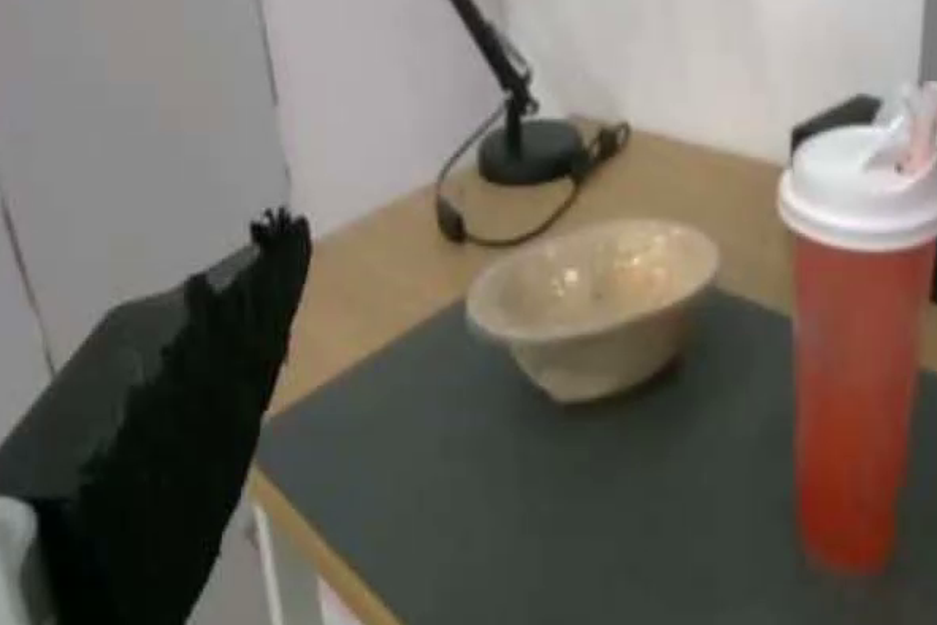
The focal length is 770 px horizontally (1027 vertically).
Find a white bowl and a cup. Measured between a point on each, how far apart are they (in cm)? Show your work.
White bowl: pixel (588, 346), depth ~ 57.5 cm
Cup: pixel (868, 203), depth ~ 38.6 cm
Offset in the image plane ~ 15.3 cm
Depth offset = 57.5 - 38.6 = 18.9 cm
Distance = sqrt(offset in the image plane**2 + depth offset**2) = sqrt(15.3**2 + 18.9**2) = 24.3 cm
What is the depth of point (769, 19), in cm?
95.8
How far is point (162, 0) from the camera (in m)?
1.146
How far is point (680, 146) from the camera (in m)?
1.063
